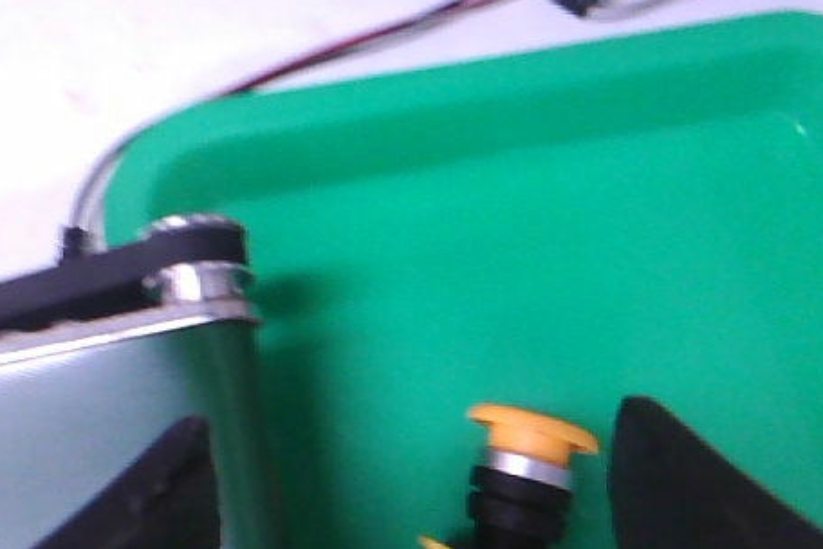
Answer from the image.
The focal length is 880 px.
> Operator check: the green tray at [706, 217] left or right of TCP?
From what I can see, right.
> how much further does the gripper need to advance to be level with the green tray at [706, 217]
About 18.7 cm.
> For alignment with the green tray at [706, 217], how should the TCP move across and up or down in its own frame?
Go 10.1 cm right and 3.1 cm down.
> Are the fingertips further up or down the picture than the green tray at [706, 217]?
The fingertips are further down in the picture.
